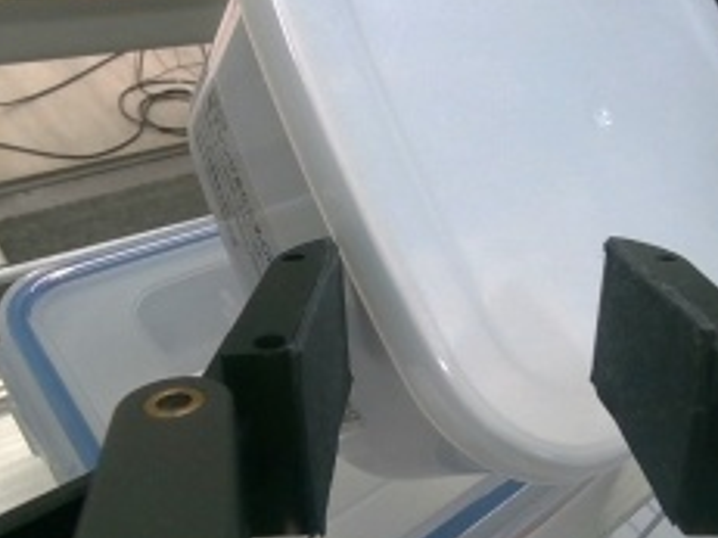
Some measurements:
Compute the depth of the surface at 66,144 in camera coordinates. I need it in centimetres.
182.7 centimetres
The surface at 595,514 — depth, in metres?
0.228 metres
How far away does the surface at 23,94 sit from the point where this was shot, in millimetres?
1963 millimetres
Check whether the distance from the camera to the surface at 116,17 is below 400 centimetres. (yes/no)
Yes
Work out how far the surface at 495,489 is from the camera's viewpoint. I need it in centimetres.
20.9 centimetres
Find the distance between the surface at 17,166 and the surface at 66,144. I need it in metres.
0.142 metres
